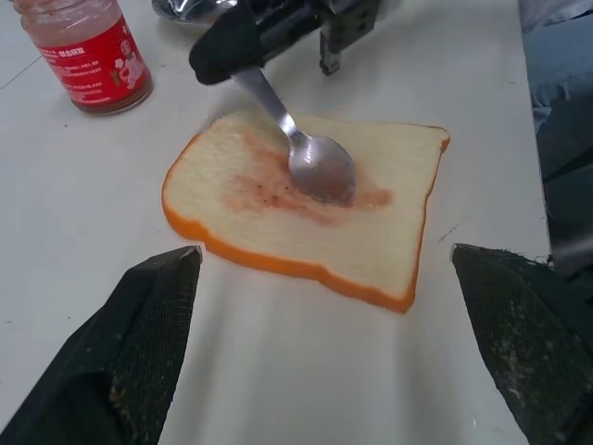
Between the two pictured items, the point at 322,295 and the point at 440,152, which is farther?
the point at 440,152

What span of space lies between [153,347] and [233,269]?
0.330 feet

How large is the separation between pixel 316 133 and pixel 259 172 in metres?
0.043

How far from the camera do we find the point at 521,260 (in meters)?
0.080

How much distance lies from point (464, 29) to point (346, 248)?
221 mm

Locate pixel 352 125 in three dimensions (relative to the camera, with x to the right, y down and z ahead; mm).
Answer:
(32, -56, 209)

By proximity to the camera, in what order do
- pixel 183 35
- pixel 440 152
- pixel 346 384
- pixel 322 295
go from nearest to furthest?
pixel 346 384 → pixel 322 295 → pixel 440 152 → pixel 183 35

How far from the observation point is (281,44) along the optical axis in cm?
17.8

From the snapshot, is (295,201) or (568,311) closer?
(568,311)

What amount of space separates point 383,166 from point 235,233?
82 mm

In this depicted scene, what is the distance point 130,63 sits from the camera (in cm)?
23.7

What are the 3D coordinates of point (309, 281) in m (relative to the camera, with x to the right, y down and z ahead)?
(0.005, 0.026, 0.162)

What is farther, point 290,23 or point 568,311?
point 290,23

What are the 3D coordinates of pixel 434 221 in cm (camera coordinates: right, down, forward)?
(6.6, -0.1, 17.5)

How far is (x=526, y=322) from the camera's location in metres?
0.071

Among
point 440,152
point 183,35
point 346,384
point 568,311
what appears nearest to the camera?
point 568,311

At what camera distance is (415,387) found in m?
0.132

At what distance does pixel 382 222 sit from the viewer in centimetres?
16.5

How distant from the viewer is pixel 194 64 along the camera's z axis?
0.182 metres

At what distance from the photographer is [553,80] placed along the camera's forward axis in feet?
2.304

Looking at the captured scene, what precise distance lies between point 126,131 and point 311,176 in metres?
0.142

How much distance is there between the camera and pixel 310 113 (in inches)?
9.11

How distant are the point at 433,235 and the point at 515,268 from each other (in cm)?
9.5
